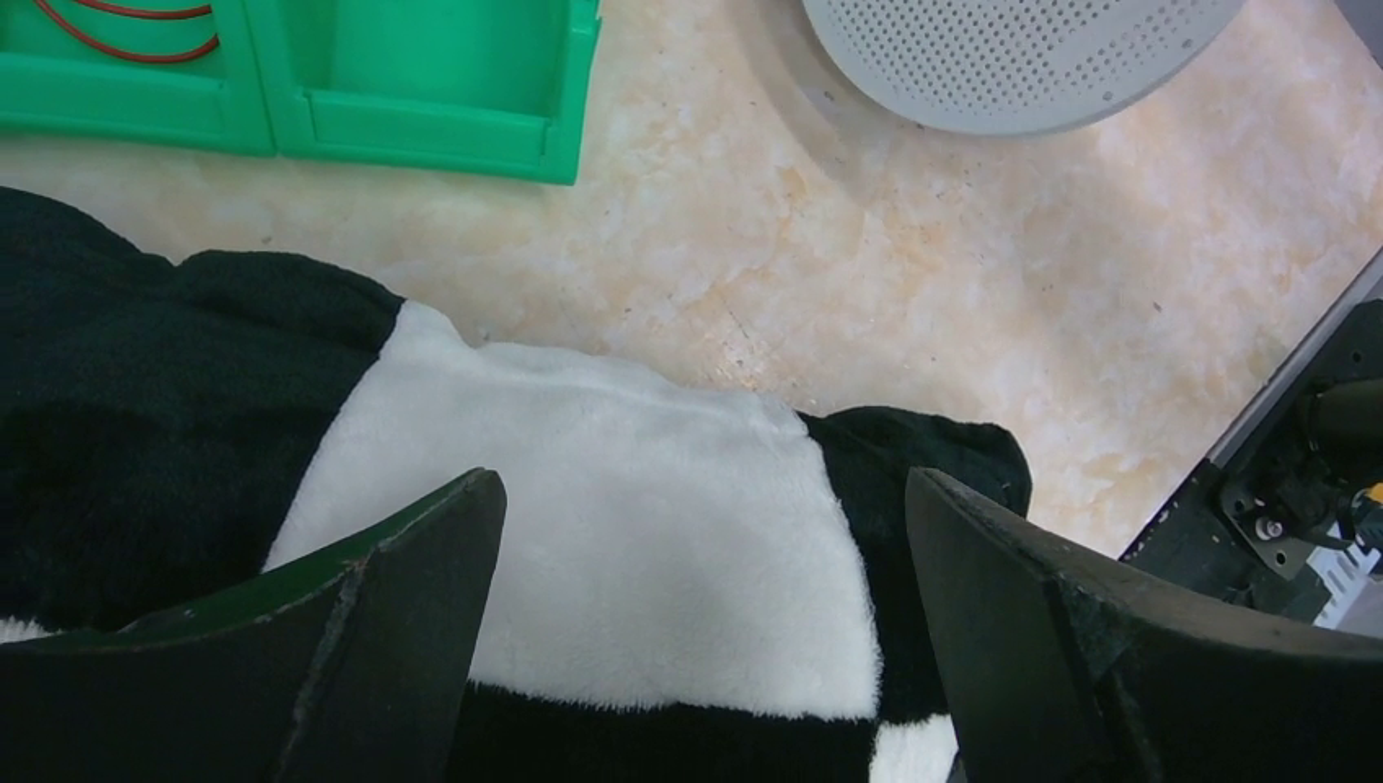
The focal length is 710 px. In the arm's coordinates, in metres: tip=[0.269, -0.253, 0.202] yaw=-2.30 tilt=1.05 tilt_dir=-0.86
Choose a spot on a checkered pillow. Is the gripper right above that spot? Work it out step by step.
Checkered pillow: at (604, 522)
Going straight down, the gripper lands at: (663, 489)
Gap right in the picture ≈ -0.017 m
Gap up in the picture ≈ -0.008 m
Picture right, in the arm's axes = (cos(yaw), sin(yaw)) = (cos(-2.30), sin(-2.30)) = (-0.666, -0.746)
Picture up, in the arm's axes = (-sin(yaw), cos(yaw)) = (0.746, -0.666)
Move = gap right × picture right + gap up × picture up = -0.017 × (-0.666, -0.746) + (-0.008) × (0.746, -0.666) = (0.005, 0.018) m
New position = tip + move = (0.269, -0.253) + (0.005, 0.018) = (0.274, -0.235) m
Distance to move = √(0.005² + 0.018²) = 0.019 m
Lined up (within 0.02 m)? 0.019 < 0.02, so yes
